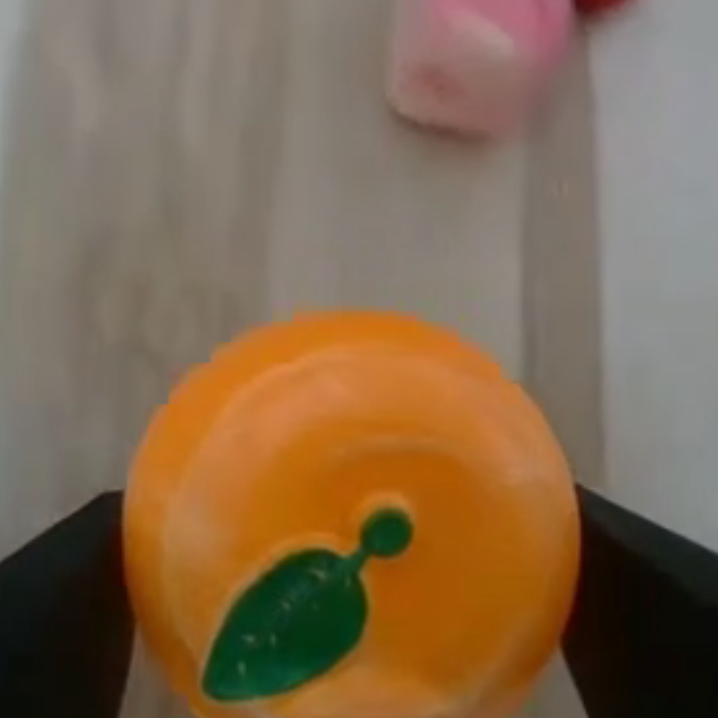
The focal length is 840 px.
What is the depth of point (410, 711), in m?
0.08
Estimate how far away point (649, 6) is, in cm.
15.9
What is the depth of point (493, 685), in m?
0.09
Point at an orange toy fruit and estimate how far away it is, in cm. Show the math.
Position in the image: (348, 543)
Edges: (125, 543), (576, 543)
Apparent size = 576 - 125 = 451 px
Real size ≈ 4.7 cm
Depth = focal length × real size / apparent size = 840 × 4.7 / 451 = 8.8 cm
